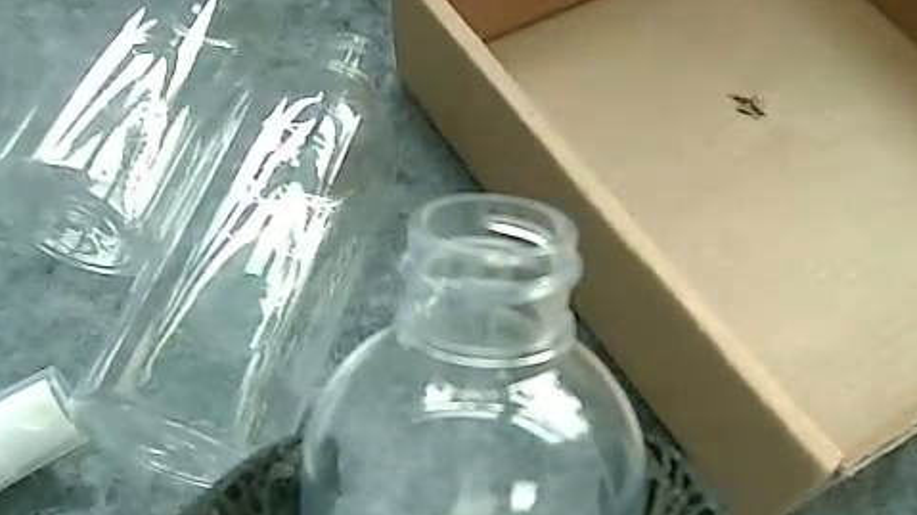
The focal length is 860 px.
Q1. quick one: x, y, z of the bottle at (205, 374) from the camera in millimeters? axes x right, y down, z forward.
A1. (-59, 19, 198)

